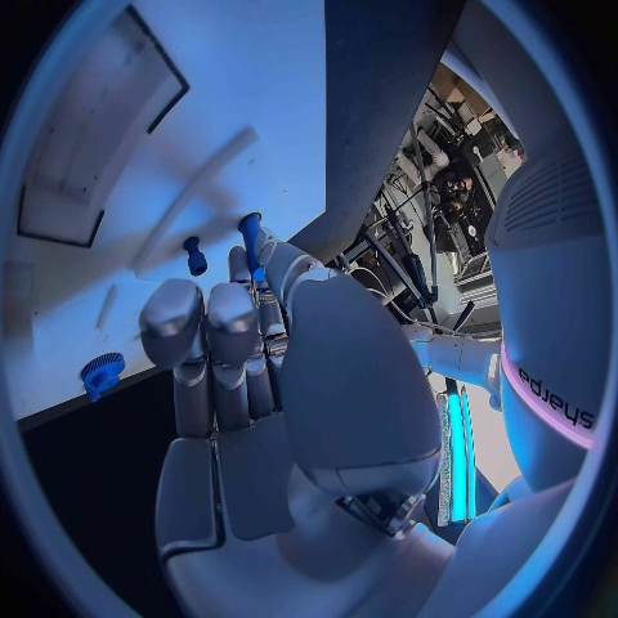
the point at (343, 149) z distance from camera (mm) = 140
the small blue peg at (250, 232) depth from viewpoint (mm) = 123
